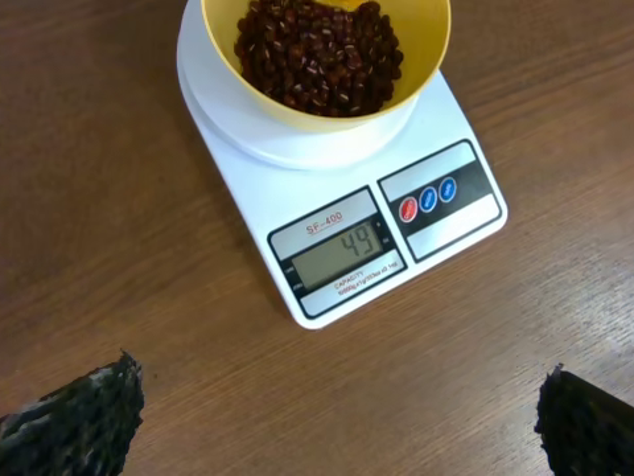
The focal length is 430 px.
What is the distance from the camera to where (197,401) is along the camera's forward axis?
0.252m

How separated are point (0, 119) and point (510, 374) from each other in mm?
351

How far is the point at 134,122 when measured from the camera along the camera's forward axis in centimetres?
27.2

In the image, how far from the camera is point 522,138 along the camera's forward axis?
294mm

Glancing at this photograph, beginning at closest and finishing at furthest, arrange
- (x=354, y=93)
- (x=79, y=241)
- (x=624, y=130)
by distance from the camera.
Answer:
(x=354, y=93)
(x=79, y=241)
(x=624, y=130)

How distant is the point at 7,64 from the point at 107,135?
0.240ft

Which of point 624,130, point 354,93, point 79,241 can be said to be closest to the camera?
point 354,93

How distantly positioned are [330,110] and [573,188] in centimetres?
18.9

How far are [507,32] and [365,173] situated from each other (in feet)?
0.547

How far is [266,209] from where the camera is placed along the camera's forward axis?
0.248m

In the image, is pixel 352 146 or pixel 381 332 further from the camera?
pixel 381 332

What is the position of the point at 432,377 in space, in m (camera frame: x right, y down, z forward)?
(0.073, 0.088, 0.265)

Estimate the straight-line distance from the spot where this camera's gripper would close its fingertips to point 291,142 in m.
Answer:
0.170

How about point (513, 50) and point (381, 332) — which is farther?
point (513, 50)

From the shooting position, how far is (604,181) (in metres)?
0.295

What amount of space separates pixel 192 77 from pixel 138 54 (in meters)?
0.063

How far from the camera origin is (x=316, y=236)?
0.250 metres

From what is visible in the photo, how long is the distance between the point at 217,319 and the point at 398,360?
0.371ft

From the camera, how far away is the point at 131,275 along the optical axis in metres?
0.259

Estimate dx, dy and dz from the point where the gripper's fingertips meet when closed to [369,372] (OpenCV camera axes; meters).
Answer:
(0.026, 0.049, 0.167)

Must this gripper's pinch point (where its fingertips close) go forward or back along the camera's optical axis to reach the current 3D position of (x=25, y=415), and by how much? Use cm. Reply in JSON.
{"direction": "back", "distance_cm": 2.3}

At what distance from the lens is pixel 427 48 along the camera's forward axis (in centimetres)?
22.1

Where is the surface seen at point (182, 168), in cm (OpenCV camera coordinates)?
(-8.2, -4.3, 27.0)

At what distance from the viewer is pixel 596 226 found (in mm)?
290

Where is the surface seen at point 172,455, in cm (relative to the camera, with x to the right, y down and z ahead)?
(-8.1, 12.3, 24.7)

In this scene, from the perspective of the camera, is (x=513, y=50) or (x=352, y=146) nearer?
(x=352, y=146)

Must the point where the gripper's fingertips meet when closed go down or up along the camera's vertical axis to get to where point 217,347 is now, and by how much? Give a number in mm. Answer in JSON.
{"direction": "down", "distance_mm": 30}
